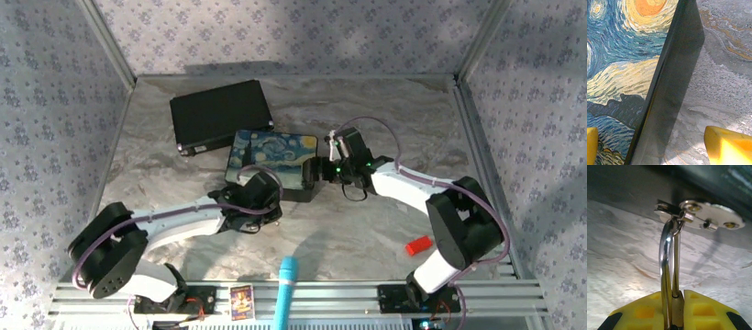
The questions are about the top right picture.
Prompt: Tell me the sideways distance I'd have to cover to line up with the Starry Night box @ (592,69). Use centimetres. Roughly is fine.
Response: left 5cm

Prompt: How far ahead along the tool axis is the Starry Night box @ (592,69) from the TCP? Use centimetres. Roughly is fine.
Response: about 3cm

